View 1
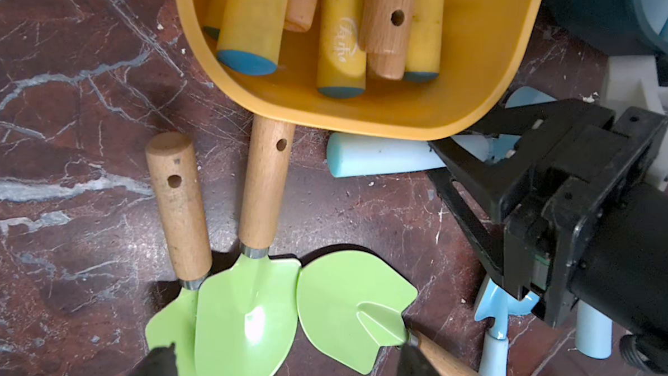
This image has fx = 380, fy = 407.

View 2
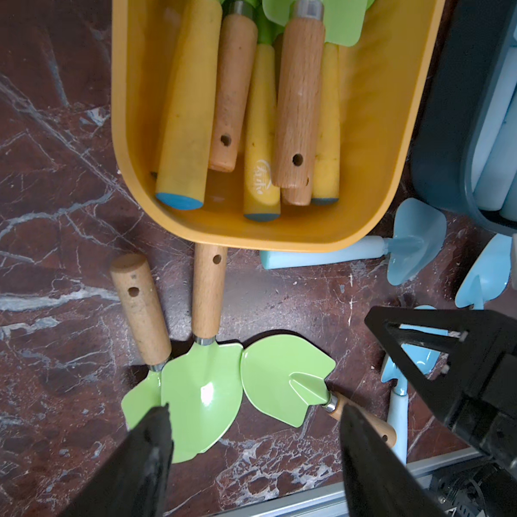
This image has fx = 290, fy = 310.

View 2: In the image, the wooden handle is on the left.
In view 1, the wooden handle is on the left.
